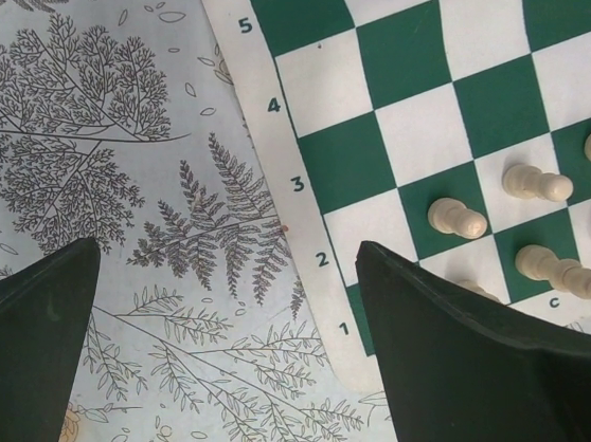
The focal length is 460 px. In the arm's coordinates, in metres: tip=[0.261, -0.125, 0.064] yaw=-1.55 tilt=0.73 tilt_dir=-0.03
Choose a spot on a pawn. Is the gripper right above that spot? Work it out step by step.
Pawn: pixel (453, 219)
Where the gripper would land: (226, 215)
Gap right in the image ≈ 0.097 m
Gap up in the image ≈ 0.001 m
Image right, in the arm's axes = (cos(yaw), sin(yaw)) = (cos(-1.55), sin(-1.55)) = (0.021, -1.000)
Image up, in the arm's axes = (-sin(yaw), cos(yaw)) = (1.000, 0.021)
Move = gap right * image right + gap up * image up = 0.097 * (0.021, -1.000) + 0.001 * (1.000, 0.021) = (0.003, -0.097) m
New position = tip + move = (0.261, -0.125) + (0.003, -0.097) = (0.264, -0.222) m
Distance to move = sqrt(0.003^2 + (-0.097)^2) = 0.097 m
Lined up (within 0.02 m)? 0.097 >= 0.02, so no
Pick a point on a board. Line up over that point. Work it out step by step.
Board: pixel (434, 53)
Where the gripper would land: (226, 215)
Gap right in the image ≈ 0.092 m
Gap up in the image ≈ 0.072 m
Image right, in the arm's axes = (cos(yaw), sin(yaw)) = (cos(-1.55), sin(-1.55)) = (0.021, -1.000)
Image up, in the arm's axes = (-sin(yaw), cos(yaw)) = (1.000, 0.021)
Move = gap right * image right + gap up * image up = 0.092 * (0.021, -1.000) + 0.072 * (1.000, 0.021) = (0.074, -0.090) m
New position = tip + move = (0.261, -0.125) + (0.074, -0.090) = (0.335, -0.215) m
Distance to move = sqrt(0.074^2 + (-0.090)^2) = 0.117 m
Lined up before the move (within 0.02 m)? 0.117 >= 0.02, so no
